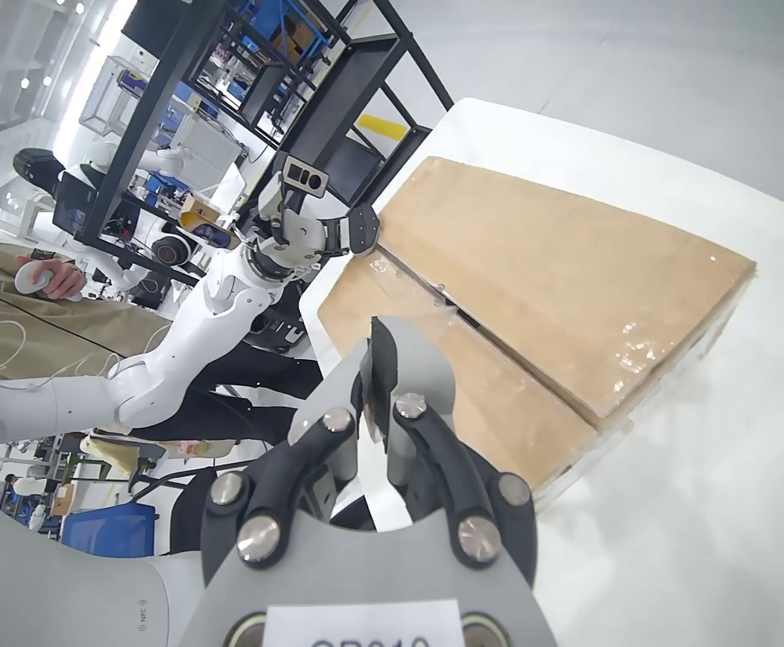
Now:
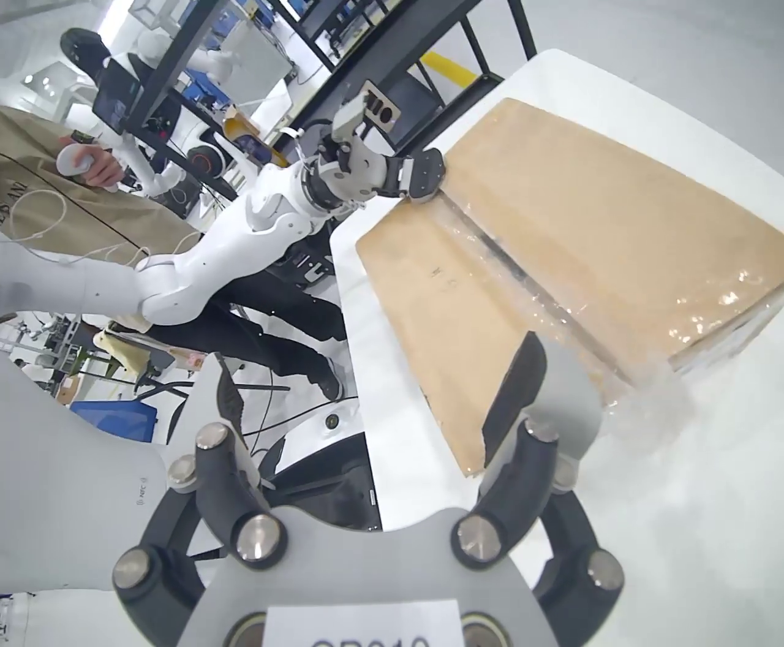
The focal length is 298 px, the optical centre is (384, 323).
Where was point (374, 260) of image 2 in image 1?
[335, 323]
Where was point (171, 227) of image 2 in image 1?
[143, 322]
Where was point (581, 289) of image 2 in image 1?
[528, 327]
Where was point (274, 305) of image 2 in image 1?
[258, 377]
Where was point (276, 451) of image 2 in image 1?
hidden
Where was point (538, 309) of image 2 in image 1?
[495, 352]
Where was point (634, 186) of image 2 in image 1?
[554, 219]
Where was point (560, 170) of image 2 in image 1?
[486, 215]
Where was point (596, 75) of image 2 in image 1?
[509, 112]
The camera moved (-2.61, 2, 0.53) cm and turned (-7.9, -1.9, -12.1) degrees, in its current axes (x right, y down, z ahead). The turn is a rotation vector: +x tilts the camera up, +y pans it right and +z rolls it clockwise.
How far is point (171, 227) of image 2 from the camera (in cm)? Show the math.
Match in image 1: (143, 322)
Lens distortion: small
Without the rotation = (143, 322) rotated by (7.9, 1.9, 12.1) degrees = (164, 232)
Disparity in x = 164 - 171 = -7 px, too small to triangulate
Depth: about 81.3 cm
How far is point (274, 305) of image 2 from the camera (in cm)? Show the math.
Match in image 1: (258, 377)
Lens distortion: small
Without the rotation = (258, 377) rotated by (7.9, 1.9, 12.1) degrees = (267, 309)
Disparity in x = 267 - 274 = -7 px, too small to triangulate
Depth: about 103.3 cm
